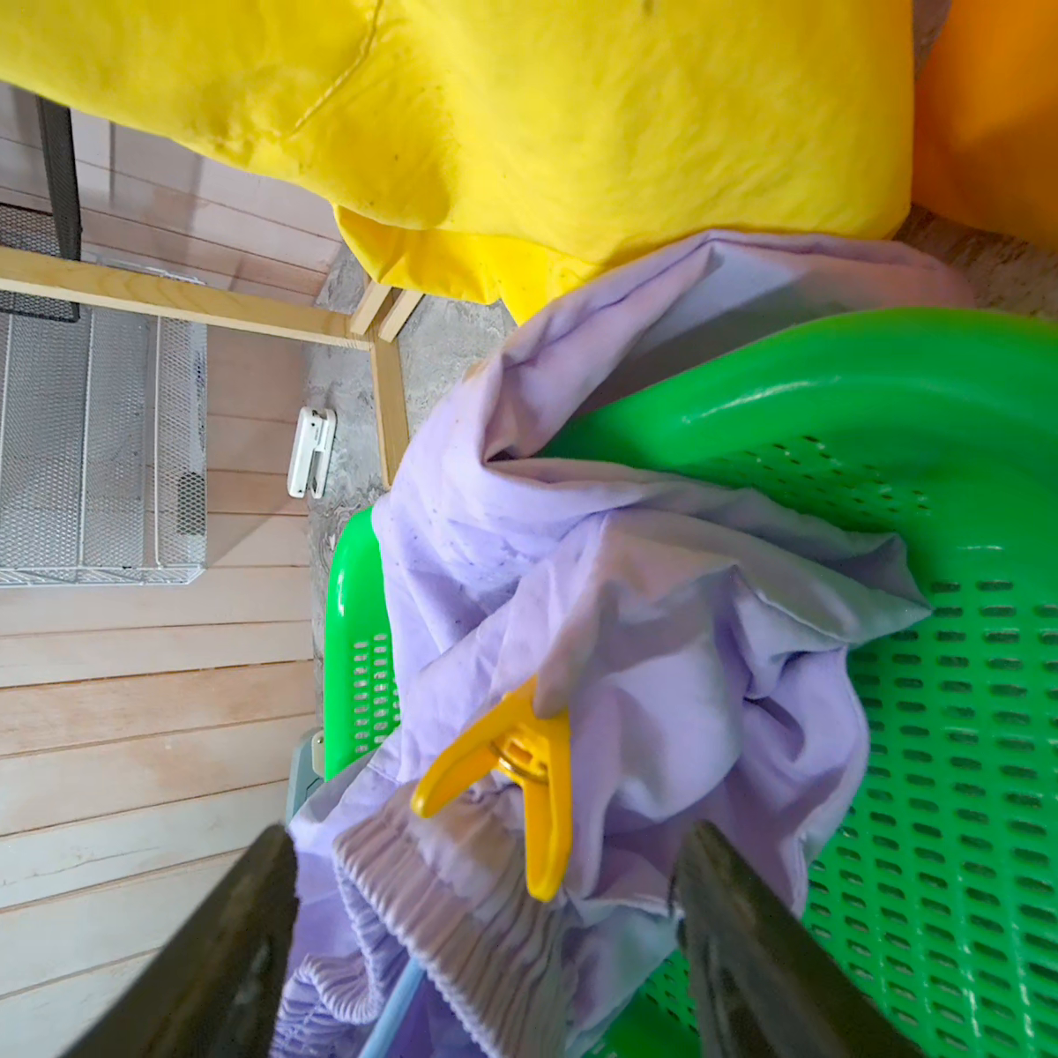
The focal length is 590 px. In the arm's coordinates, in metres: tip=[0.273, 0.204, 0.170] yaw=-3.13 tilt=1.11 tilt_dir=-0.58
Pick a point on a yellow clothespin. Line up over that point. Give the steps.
Yellow clothespin: at (517, 743)
Going straight down, the gripper lands at: (949, 726)
Offset right in the image ≈ -0.023 m
Offset up in the image ≈ 0.009 m, after correcting for the viewing angle (in raw pixels, the point is below the landing spot)
Image right, in the arm's axes = (cos(yaw), sin(yaw)) = (cos(-3.13), sin(-3.13)) = (-1.000, -0.012)
Image up, in the arm's axes = (-sin(yaw), cos(yaw)) = (0.012, -1.000)
Move = offset right × image right + offset up × image up = -0.023 × (-1.000, -0.012) + 0.009 × (0.012, -1.000) = (0.023, -0.009) m
Goal = tip + move = (0.273, 0.204) + (0.023, -0.009) = (0.296, 0.195) m
Length of the move = √(0.023² + (-0.009)²) = 0.025 m
Lined up already (within 0.02 m)? 0.025 ≥ 0.02, so no
